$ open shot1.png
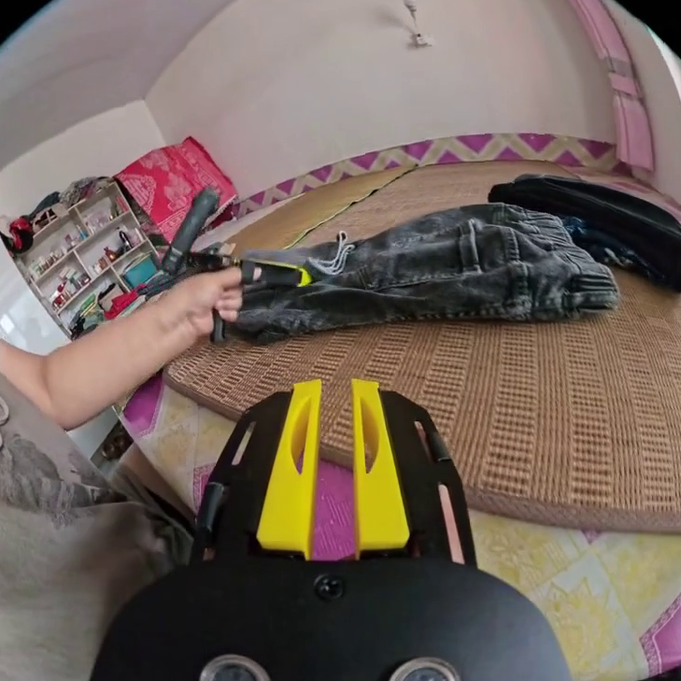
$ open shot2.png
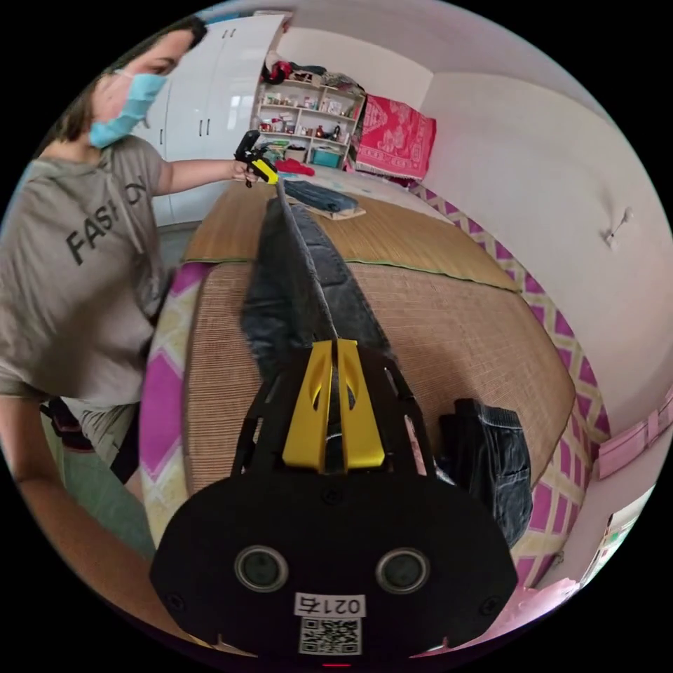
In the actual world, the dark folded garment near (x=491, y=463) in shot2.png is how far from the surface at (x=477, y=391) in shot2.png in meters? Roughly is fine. ~0.3 metres
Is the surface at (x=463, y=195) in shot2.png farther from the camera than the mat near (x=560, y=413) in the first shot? Yes
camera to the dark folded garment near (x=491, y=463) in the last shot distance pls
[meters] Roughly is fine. ~0.3 metres
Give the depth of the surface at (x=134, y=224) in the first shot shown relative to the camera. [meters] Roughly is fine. ~2.4 metres
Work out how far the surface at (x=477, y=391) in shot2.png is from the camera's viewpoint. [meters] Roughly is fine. ~0.6 metres
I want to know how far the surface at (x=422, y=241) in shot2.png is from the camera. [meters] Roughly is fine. ~1.2 metres
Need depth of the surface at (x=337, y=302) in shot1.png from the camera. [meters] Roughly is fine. ~0.4 metres
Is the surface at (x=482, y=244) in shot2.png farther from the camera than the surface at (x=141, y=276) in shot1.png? No
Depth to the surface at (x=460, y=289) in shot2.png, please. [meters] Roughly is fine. ~0.9 metres
